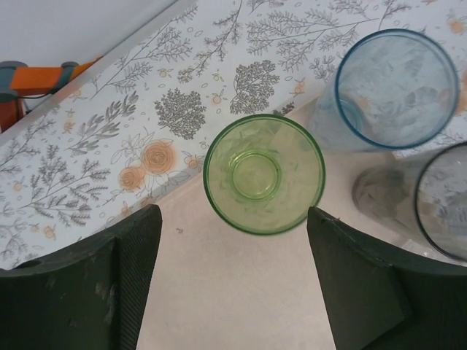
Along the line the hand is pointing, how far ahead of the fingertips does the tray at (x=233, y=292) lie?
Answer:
2.9 centimetres
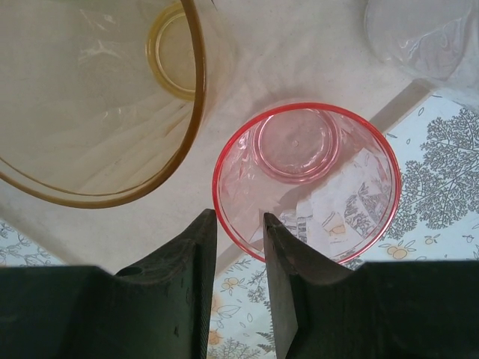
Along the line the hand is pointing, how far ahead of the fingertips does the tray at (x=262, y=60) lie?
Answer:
10.5 centimetres
